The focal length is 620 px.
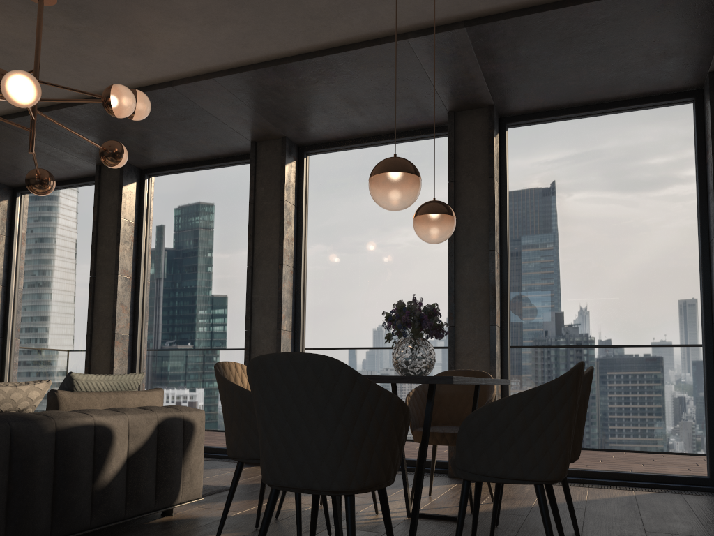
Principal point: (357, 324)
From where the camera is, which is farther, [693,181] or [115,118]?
[115,118]

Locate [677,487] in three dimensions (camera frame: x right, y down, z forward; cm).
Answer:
(231, 117, 444)

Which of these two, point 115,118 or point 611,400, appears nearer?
point 611,400

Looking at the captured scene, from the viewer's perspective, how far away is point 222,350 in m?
6.12

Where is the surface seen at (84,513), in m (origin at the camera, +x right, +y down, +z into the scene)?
(-1.18, 0.82, 2.67)

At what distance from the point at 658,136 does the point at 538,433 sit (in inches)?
143

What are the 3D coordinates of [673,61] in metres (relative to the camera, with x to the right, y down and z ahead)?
(2.22, -1.84, 4.32)

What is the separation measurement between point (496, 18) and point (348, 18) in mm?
932

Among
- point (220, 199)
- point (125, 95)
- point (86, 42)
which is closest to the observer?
point (125, 95)

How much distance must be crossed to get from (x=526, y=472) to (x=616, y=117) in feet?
12.4

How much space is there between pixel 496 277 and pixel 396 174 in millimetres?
2445

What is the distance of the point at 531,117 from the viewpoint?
5.15 m

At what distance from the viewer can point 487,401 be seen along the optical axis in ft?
11.9

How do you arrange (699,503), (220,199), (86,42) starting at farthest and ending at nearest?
1. (220,199)
2. (86,42)
3. (699,503)

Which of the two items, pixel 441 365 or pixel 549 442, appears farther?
pixel 441 365

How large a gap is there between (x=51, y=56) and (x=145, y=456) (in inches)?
125

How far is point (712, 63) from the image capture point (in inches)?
171

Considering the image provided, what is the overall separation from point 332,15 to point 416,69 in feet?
2.69

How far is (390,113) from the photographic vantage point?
17.1 feet

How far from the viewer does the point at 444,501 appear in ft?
12.8

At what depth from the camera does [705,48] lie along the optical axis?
4.14 meters

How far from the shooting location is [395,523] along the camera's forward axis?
326 centimetres

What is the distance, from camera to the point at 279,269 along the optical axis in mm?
5614
